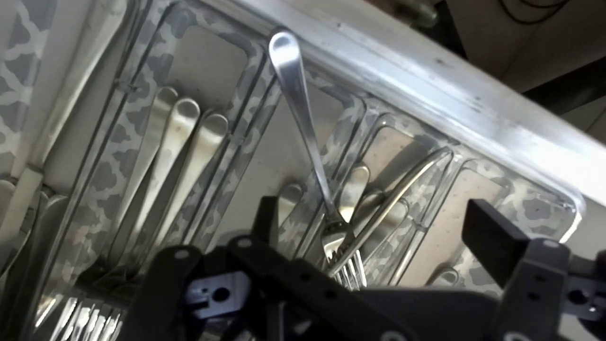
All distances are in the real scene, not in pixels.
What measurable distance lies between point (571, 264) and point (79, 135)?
0.800ft

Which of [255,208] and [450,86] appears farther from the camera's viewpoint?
[255,208]

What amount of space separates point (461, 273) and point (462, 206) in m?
0.06

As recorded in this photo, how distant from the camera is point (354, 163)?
221 millimetres

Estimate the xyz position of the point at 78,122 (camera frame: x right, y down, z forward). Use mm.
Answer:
(-133, -29, 204)

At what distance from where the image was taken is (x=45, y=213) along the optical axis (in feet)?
0.71

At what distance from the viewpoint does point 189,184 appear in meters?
0.22

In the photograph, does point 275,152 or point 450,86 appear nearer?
point 450,86

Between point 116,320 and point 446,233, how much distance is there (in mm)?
228

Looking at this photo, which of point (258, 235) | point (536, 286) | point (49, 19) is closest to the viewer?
point (536, 286)

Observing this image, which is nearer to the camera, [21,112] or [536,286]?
[536,286]

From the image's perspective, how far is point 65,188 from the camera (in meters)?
0.22

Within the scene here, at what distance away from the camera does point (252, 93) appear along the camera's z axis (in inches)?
8.10

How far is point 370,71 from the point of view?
13.5 centimetres

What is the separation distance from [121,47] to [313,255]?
17.0 centimetres

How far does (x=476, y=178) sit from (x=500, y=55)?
0.78m

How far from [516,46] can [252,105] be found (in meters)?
0.89

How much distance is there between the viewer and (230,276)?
0.369 feet

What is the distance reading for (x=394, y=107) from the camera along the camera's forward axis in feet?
0.67

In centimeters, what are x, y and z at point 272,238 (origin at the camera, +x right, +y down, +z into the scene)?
(-1.3, 2.6, 13.7)

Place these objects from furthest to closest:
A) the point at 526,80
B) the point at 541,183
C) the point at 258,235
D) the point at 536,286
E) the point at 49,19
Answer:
1. the point at 526,80
2. the point at 541,183
3. the point at 49,19
4. the point at 258,235
5. the point at 536,286

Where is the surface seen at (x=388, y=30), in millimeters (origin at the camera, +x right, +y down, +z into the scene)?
(29, -49, 119)

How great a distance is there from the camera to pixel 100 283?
9.06 inches
